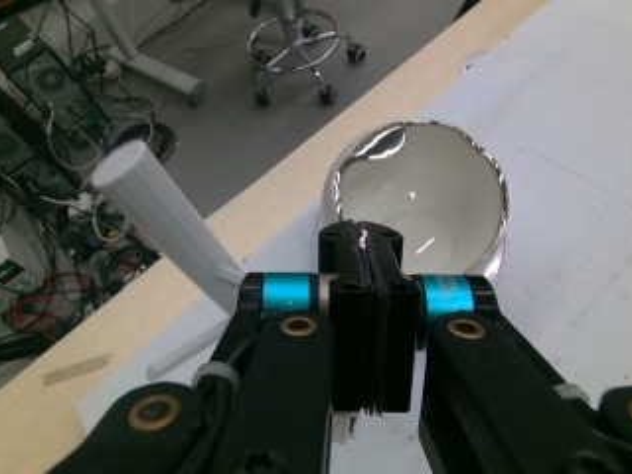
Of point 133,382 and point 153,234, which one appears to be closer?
point 153,234

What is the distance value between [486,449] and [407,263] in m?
0.316

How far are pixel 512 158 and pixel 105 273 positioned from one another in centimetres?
115.1

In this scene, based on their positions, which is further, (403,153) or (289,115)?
(289,115)

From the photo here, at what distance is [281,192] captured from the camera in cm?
46.9

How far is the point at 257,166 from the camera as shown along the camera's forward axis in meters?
1.360

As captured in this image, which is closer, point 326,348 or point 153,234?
point 326,348

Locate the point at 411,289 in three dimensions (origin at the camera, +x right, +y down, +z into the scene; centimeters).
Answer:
(1.9, 1.0, 8.5)

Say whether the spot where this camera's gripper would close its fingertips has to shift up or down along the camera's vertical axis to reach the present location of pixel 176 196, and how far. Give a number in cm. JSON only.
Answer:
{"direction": "up", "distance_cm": 2.1}

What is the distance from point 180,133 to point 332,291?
1.539 metres

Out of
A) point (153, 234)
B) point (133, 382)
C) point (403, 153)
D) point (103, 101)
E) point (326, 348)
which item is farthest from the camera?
point (103, 101)

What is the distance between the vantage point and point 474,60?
51.7 cm

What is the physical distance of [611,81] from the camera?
0.439 m

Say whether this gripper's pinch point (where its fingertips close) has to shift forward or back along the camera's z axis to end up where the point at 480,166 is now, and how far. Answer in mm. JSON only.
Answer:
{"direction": "forward", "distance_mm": 206}

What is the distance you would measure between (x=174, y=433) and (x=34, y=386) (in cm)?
45.1

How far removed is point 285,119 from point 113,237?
663mm

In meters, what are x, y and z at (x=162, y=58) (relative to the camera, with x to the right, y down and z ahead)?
(-0.622, -0.728, 1.737)

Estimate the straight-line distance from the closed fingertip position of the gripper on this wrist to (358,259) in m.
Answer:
0.014

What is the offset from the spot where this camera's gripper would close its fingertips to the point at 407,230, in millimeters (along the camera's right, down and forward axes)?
(71, -14, 262)

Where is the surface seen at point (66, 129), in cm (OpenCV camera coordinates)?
(-85.2, -36.8, 145.5)

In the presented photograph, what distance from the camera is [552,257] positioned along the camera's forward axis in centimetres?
35.8

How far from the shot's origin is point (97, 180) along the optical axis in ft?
0.424

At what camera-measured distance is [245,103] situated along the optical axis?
4.957ft

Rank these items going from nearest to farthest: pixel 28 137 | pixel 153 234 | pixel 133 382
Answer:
1. pixel 153 234
2. pixel 133 382
3. pixel 28 137

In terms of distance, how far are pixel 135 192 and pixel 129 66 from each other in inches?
71.44

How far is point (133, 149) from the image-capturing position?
0.438 feet

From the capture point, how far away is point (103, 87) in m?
1.702
